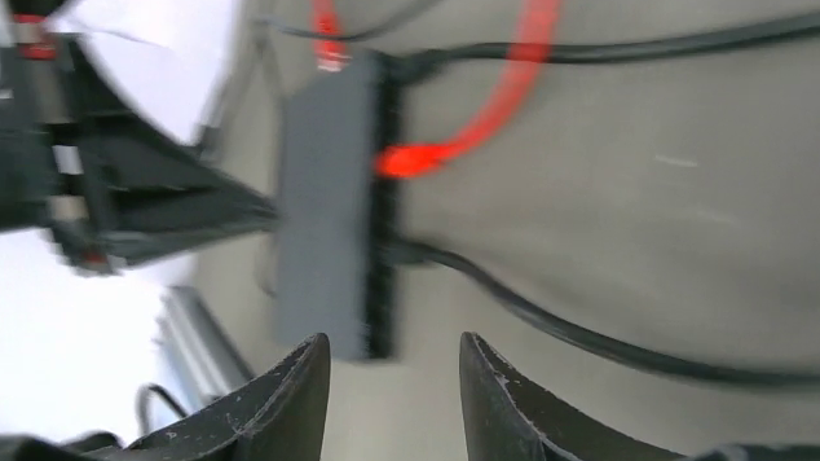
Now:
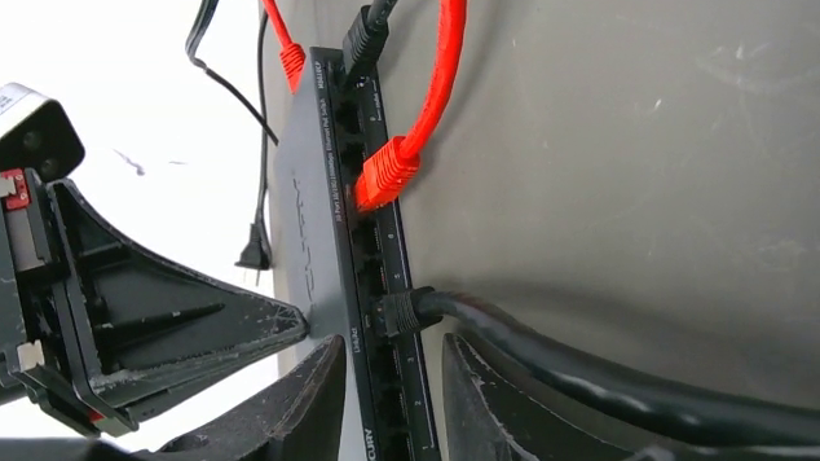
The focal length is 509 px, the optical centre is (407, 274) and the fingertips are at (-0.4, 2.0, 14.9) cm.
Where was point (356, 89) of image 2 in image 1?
[400, 94]
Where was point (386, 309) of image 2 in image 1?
[393, 250]
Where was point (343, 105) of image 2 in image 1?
[385, 101]
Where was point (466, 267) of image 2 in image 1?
[460, 236]
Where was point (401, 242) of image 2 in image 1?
[406, 205]
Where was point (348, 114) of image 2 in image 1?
[385, 107]
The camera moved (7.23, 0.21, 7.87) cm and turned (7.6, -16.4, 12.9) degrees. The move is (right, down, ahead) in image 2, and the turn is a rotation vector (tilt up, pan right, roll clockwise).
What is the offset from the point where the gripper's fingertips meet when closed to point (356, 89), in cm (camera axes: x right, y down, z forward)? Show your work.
Match in image 1: (400, 94)
Lens distortion: small
With the camera's turn undone = (400, 94) rotated by (-7.6, 16.4, -12.9) degrees = (513, 153)
Disparity in x = 513 - 356 = 157 px
Pixels from centre = 513 - 407 = 106 px
Depth = (focal length * move right - pixels from centre * move ahead) / disparity = (509 * 7.23 - 106 * 7.87) / 157 = (3680.07 - 834.22) / 157 = 2845.85 / 157 = 18.1 cm
Right of the camera = (x - centre x) * depth / focal length = (356 - 407) * 18.1 / 509 = -1.8 cm
Down from the camera = (y - centre y) * depth / focal length = (89 - 274) * 18.1 / 509 = -6.6 cm
Offset = (right, down, depth) - fingertips = (-1.8, -6.6, 18.1) - (-0.4, 2.0, 14.9) = (-1.4, -8.6, 3.2) cm
Would closing now pinch that exact spot? no
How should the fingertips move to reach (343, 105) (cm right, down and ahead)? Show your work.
Match in image 1: (385, 101)
Lens distortion: small
With the camera's turn undone = (385, 101) rotated by (-7.6, 16.4, -12.9) degrees = (500, 164)
Disparity in x = 500 - 343 = 157 px
Pixels from centre = 500 - 407 = 93 px
Depth = (focal length * move right - pixels from centre * move ahead) / disparity = (509 * 7.23 - 93 * 7.87) / 157 = (3680.07 - 731.91) / 157 = 2948.16 / 157 = 18.8 cm
Right of the camera = (x - centre x) * depth / focal length = (343 - 407) * 18.8 / 509 = -2.4 cm
Down from the camera = (y - centre y) * depth / focal length = (105 - 274) * 18.8 / 509 = -6.2 cm
Offset = (right, down, depth) - fingertips = (-2.4, -6.2, 18.8) - (-0.4, 2.0, 14.9) = (-2.0, -8.2, 3.9) cm
Would closing now pinch that exact spot? no
